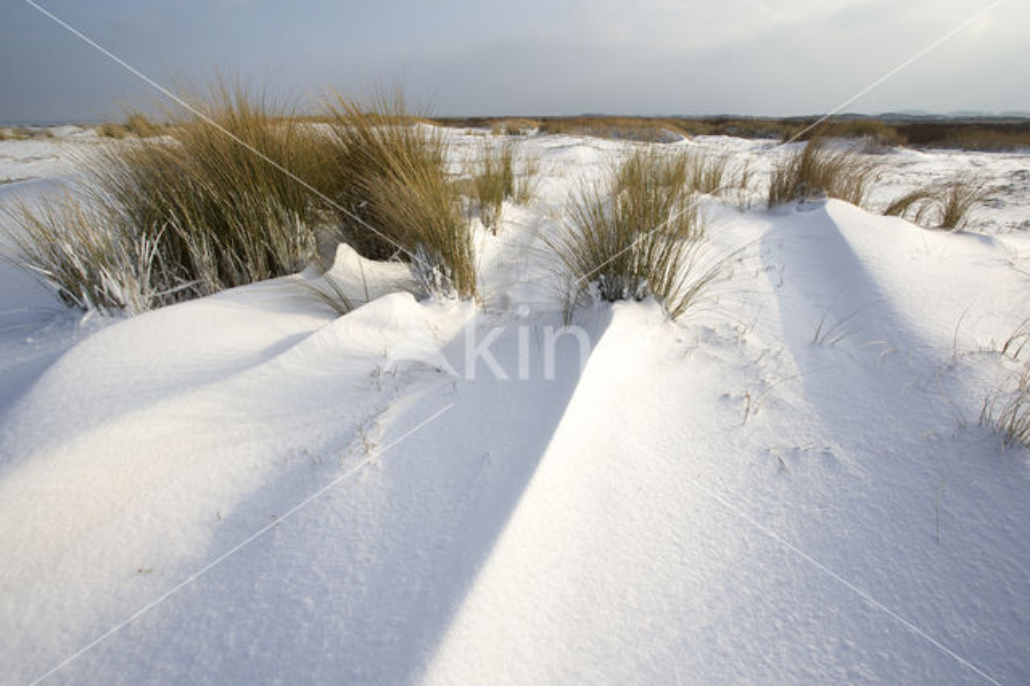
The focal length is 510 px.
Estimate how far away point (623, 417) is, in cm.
135.2
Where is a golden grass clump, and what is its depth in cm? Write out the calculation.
Position in the image: (399, 194)
Endpoints: (343, 97), (459, 297)
Apparent size = √((459 - 343)² + (297 - 97)²) = 231 px
True size ≈ 95.0 cm
Depth = focal length · true size / apparent size = 510 · 95.0 / 231 = 209.7 cm
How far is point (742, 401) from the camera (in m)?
1.405
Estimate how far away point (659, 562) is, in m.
1.058
